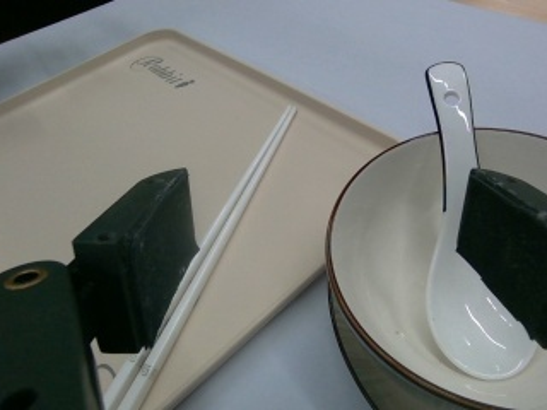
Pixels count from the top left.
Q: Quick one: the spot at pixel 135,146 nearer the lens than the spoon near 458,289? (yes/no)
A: no
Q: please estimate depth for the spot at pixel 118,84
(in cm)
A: The spot at pixel 118,84 sits about 40 centimetres away.
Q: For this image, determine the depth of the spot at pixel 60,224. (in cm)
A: Around 28 centimetres.
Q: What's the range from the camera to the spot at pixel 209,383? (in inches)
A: About 7 inches.
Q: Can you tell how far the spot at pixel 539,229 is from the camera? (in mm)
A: Around 71 millimetres.
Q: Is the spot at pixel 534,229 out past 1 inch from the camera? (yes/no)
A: yes
